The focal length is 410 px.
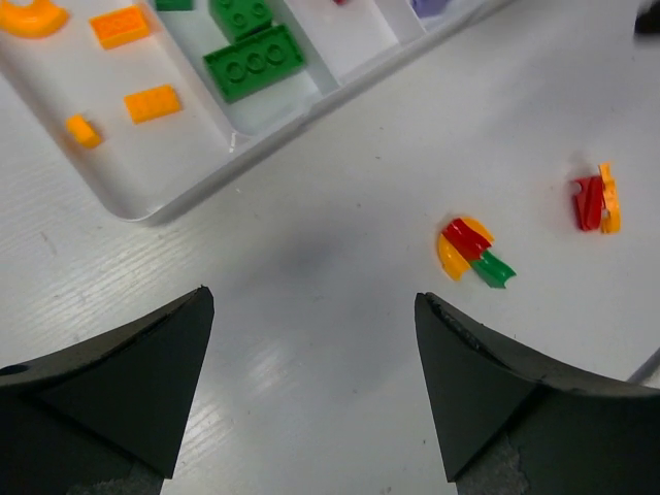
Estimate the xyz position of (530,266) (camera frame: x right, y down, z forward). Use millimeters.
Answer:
(177, 14, 352)

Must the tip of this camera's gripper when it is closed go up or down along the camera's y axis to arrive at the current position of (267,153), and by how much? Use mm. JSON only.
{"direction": "up", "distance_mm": 89}

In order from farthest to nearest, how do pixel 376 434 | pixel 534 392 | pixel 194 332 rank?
pixel 376 434 → pixel 194 332 → pixel 534 392

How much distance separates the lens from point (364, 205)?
1.028 feet

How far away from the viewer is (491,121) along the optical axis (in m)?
0.344

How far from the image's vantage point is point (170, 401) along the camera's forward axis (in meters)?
0.112

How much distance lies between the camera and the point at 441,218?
330mm

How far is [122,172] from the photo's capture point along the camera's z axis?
268 millimetres

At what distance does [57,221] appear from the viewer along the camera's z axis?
0.851 feet

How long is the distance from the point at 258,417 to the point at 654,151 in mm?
442

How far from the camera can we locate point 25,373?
71 mm

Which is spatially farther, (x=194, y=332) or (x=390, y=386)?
(x=390, y=386)

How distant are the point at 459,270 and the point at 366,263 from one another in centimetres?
7.7

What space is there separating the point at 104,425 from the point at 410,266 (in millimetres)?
269

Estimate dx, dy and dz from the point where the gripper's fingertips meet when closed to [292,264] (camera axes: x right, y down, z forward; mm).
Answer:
(-21, -7, 149)

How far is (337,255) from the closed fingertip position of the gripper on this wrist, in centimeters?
15.9

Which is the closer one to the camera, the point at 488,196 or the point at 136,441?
the point at 136,441

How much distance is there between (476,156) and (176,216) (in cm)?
24.5

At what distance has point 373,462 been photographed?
0.312m

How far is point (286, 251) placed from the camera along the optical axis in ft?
0.975

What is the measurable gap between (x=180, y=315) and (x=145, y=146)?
195 millimetres

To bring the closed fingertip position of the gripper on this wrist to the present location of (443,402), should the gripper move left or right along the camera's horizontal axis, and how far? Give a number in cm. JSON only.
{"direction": "right", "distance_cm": 3.9}

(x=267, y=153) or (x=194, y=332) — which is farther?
(x=267, y=153)

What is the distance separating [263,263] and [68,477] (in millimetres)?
224

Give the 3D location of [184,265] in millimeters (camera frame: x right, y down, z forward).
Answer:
(-100, 11, 279)

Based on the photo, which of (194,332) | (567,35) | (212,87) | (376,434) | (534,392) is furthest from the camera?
(567,35)

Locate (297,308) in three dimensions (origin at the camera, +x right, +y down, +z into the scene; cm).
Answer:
(-2.3, 4.3, 29.9)
